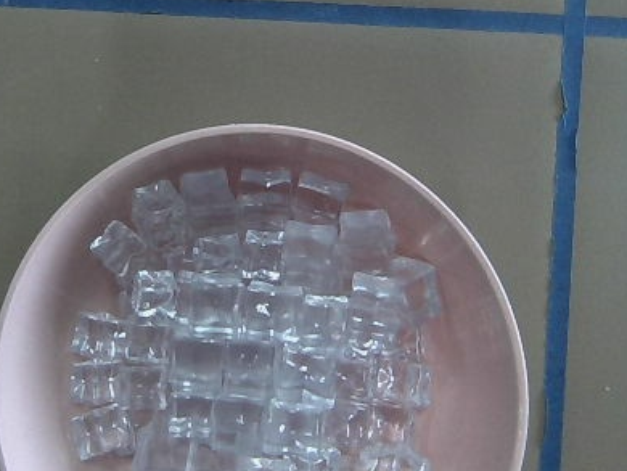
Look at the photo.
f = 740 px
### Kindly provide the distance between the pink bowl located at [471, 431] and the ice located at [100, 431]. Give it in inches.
About 6.3 in.

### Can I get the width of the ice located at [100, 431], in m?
About 0.027 m, judging by the image.

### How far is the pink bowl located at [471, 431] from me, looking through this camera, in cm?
I'd say 30.6 cm.

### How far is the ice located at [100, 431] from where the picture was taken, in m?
0.332 m from the camera.

